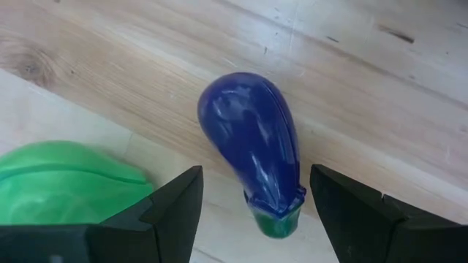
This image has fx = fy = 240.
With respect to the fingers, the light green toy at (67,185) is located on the left.
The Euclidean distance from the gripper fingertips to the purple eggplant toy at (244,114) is 0.035 meters.
